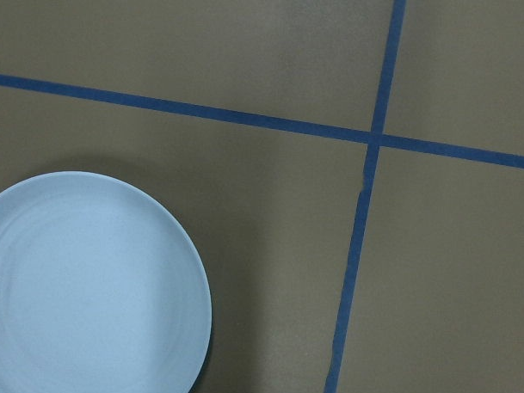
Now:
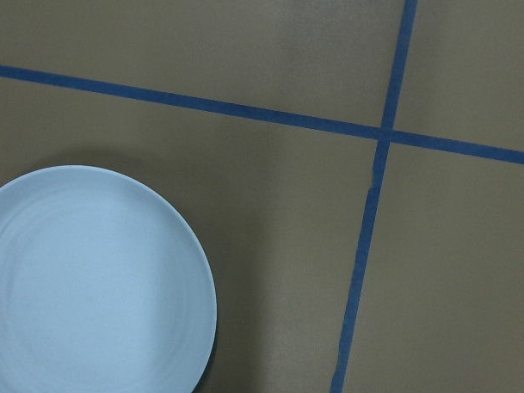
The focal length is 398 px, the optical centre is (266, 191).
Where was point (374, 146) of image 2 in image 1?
[365, 150]
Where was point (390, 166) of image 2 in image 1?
[380, 169]
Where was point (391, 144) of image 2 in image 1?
[381, 147]
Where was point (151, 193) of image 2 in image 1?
[146, 198]
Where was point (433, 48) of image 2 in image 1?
[420, 54]
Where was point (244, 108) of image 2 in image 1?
[238, 114]
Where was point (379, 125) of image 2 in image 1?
[369, 130]
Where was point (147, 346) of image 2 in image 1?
[144, 348]
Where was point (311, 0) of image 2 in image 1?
[302, 8]
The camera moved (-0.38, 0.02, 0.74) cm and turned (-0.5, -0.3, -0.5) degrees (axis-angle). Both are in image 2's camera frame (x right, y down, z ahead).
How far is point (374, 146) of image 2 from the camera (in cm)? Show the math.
In image 1: (365, 150)
Lens distortion: small
With the camera's turn undone = (365, 150) rotated by (0.5, 0.3, 0.5) degrees = (368, 147)
Disparity in x = 368 - 374 = -6 px, too small to triangulate
Estimated depth ≈ 32.6 cm
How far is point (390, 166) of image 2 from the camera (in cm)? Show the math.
In image 1: (380, 169)
Lens distortion: small
With the camera's turn undone = (380, 169) rotated by (0.5, 0.3, 0.5) degrees = (383, 166)
Disparity in x = 383 - 390 = -7 px, too small to triangulate
Estimated depth ≈ 32.6 cm
